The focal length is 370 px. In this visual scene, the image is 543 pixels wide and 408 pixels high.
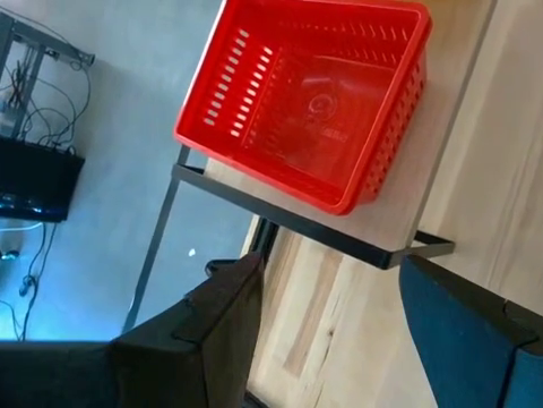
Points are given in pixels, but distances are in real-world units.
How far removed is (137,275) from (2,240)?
173.4 centimetres

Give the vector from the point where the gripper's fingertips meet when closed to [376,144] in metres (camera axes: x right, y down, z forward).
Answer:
(0.032, -0.050, 0.072)

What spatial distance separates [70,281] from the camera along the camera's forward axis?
8.017 ft

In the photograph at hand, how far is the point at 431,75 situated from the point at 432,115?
2.7 cm

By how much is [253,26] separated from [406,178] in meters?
0.160

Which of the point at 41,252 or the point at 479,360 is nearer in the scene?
the point at 479,360

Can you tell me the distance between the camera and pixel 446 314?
2.98 inches

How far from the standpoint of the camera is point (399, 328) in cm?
35.7

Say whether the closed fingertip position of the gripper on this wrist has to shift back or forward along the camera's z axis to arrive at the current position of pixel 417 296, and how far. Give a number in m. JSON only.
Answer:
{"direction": "back", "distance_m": 0.019}

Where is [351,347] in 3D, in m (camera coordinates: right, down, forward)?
(0.086, 0.154, 0.385)

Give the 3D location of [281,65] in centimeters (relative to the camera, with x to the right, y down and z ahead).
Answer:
(0.9, -11.3, 29.9)

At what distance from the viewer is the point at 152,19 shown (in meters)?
2.306

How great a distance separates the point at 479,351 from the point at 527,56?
0.369 metres

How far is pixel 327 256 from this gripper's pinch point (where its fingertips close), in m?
0.317

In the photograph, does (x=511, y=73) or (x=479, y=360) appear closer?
(x=479, y=360)

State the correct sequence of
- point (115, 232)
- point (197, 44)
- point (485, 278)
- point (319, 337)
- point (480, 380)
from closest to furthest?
point (480, 380) → point (485, 278) → point (319, 337) → point (197, 44) → point (115, 232)

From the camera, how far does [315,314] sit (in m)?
0.418

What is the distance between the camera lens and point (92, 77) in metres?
2.650

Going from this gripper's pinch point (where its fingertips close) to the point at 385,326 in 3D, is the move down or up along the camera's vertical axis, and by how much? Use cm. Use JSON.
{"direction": "down", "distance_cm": 10.7}

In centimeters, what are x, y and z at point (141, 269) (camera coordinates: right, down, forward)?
(-69.1, 35.1, 204.1)

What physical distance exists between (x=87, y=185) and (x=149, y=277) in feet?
2.923

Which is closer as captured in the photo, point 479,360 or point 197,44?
point 479,360

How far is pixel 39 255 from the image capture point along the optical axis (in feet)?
8.948

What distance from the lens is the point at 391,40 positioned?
216 mm

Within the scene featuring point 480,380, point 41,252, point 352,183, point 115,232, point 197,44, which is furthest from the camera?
point 41,252

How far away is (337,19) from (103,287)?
232.6cm

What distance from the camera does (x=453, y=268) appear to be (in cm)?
33.6
